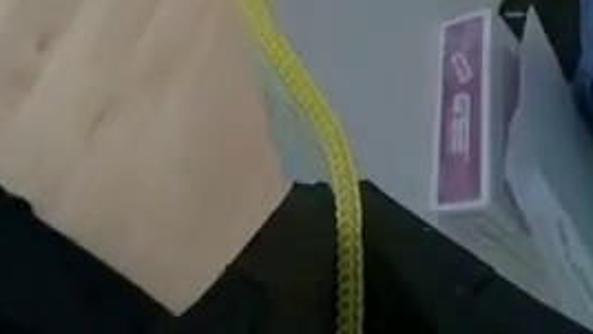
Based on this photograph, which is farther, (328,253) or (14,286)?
(14,286)

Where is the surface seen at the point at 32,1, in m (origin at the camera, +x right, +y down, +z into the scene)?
(-0.148, -0.092, 0.386)

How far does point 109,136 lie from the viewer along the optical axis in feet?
1.094

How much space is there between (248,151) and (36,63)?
0.436 ft

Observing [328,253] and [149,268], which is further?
[149,268]

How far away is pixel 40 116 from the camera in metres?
0.347

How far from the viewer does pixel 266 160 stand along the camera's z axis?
31.3 cm

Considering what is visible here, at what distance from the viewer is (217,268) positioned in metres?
0.294

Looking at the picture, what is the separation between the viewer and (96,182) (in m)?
0.323

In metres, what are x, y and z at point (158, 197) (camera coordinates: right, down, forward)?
(-0.061, 0.013, 0.314)

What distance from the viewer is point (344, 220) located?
90 mm

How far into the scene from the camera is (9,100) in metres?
0.355

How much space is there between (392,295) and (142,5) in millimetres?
321

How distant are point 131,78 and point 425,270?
293mm

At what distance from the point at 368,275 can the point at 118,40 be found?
302 millimetres

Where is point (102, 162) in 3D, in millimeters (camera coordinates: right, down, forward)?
(-89, -2, 328)

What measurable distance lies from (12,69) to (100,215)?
0.107m

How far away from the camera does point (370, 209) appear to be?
0.303ft

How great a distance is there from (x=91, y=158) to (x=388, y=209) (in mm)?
260

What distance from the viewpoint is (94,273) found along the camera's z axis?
0.269 m
